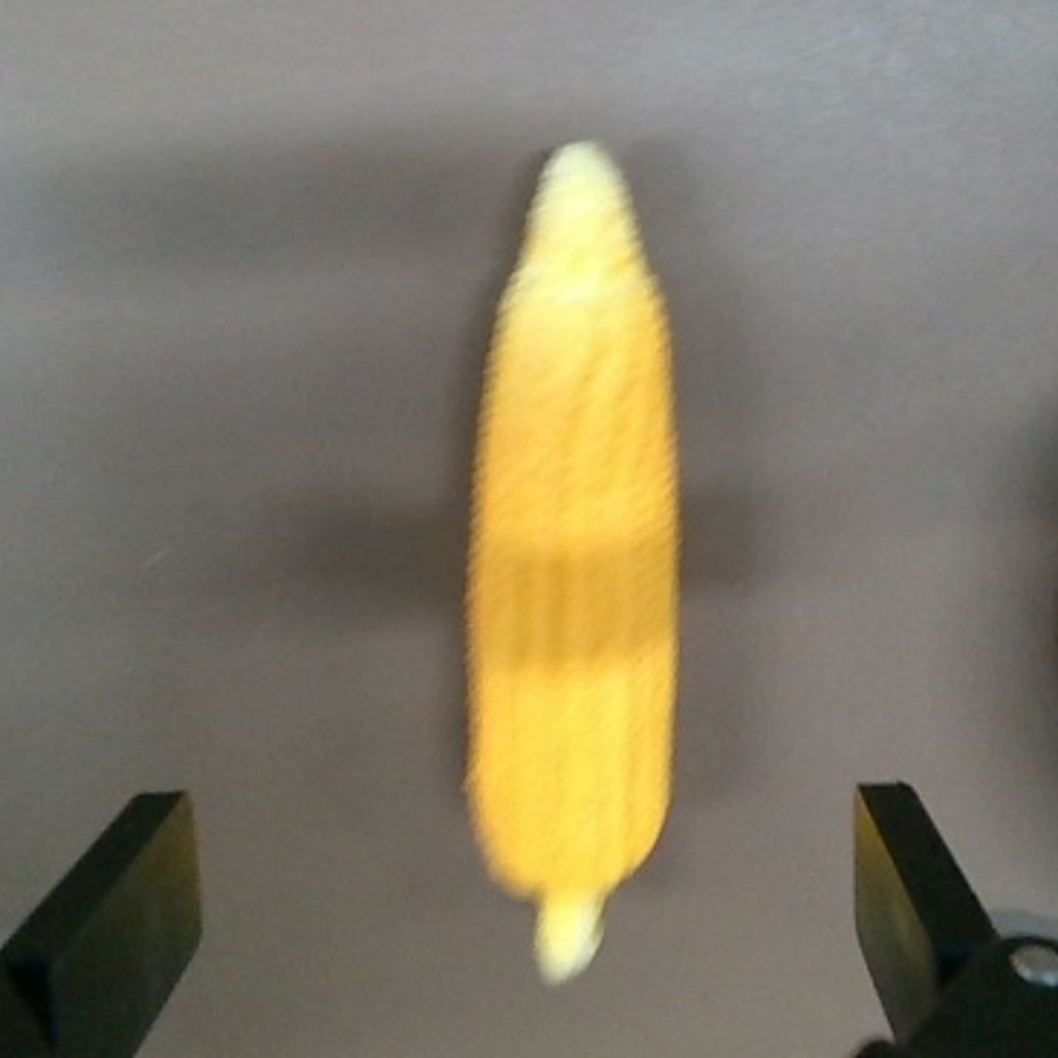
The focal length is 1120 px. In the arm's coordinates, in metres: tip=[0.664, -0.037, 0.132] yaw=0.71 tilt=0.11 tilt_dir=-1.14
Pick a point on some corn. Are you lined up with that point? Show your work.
Corn: at (573, 573)
Going straight down, the gripper lands at: (560, 584)
Offset right in the picture: about 0.003 m
Offset up in the picture: about 0.002 m
Picture right, in the arm's axes = (cos(yaw), sin(yaw)) = (cos(0.71), sin(0.71)) = (0.758, 0.652)
Picture up, in the arm's axes = (-sin(yaw), cos(yaw)) = (-0.652, 0.758)
Move = offset right * picture right + offset up * picture up = 0.003 * (0.758, 0.652) + 0.002 * (-0.652, 0.758) = (0.001, 0.003) m
New position = tip + move = (0.664, -0.037) + (0.001, 0.003) = (0.665, -0.034) m
Distance to move = sqrt(0.001^2 + 0.003^2) = 0.003 m
Lined up (within 0.02 m)? 0.003 < 0.02, so yes
